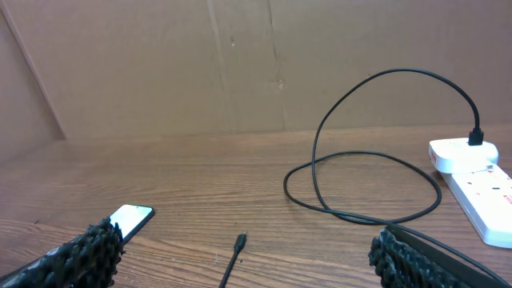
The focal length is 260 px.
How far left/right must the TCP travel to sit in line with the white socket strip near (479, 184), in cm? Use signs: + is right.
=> 28
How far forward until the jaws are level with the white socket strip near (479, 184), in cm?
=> 20
